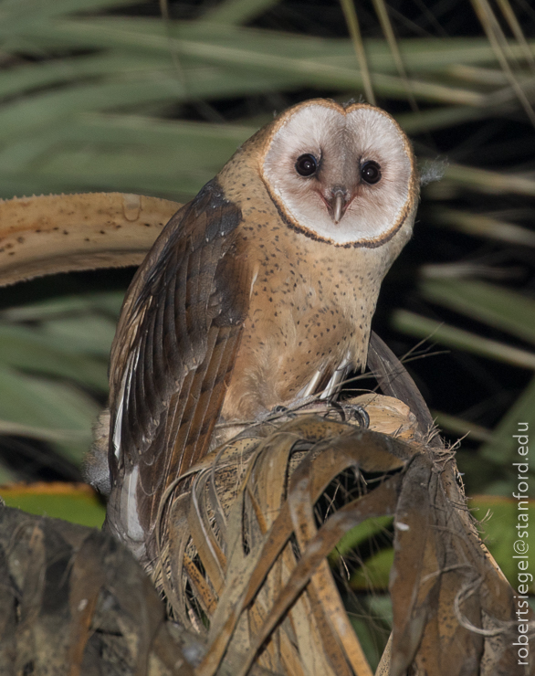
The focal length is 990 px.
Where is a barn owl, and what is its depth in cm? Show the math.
Position in the image: (253, 296)
Edges: (107, 522), (384, 113)
Span in the image = √((384 − 107)² + (522 − 113)²) = 494 px
Actual span ≈ 33.0 cm
Distance from the camera = focal length × actual span ÷ span in the image = 990 × 33.0 ÷ 494 = 66.1 cm
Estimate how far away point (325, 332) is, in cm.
66.1
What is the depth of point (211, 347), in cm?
64.0
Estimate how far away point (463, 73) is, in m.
0.767
